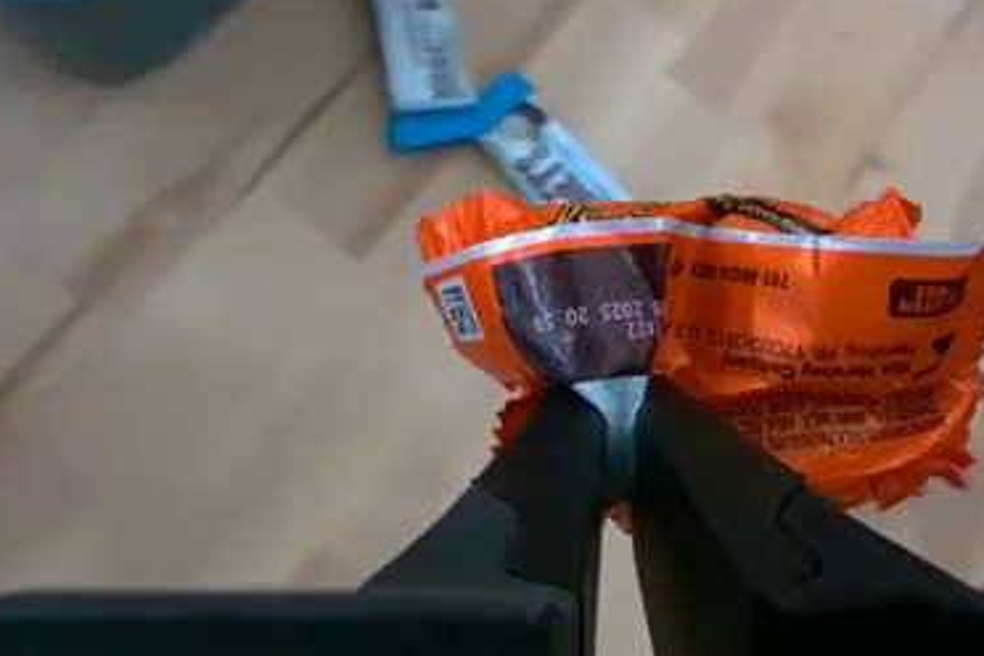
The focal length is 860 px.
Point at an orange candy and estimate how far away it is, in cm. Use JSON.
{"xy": [723, 331], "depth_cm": 10.5}
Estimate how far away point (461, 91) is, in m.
0.301
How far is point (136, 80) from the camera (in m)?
0.283
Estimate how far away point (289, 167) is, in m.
0.290
